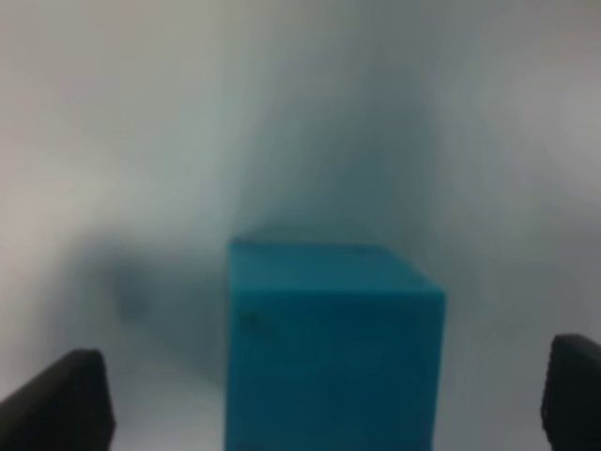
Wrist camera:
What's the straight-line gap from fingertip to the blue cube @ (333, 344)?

around 0.8 in

